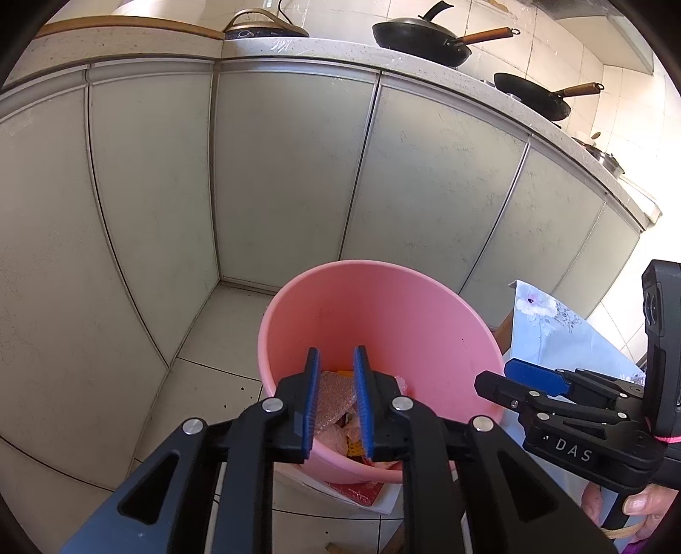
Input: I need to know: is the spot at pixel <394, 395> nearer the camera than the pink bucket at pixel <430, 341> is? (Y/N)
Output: Y.
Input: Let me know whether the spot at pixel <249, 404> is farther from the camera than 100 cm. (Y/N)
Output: N.
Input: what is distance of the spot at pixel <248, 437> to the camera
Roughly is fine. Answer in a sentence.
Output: It's roughly 6 cm from the lens.
